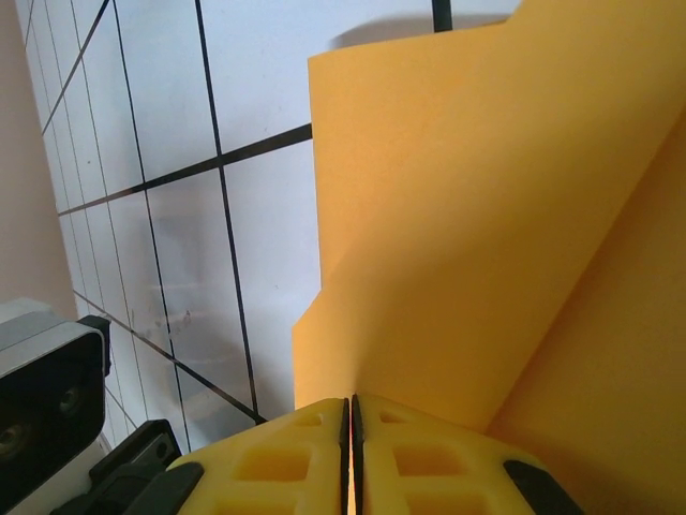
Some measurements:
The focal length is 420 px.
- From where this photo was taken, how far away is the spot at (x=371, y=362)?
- Around 8.6 cm.
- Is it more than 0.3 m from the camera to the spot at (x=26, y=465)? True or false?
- false
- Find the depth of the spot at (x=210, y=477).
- Looks like 6.0 cm.
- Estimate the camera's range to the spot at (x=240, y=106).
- It's about 13.6 cm away.
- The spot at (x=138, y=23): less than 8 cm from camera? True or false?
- false
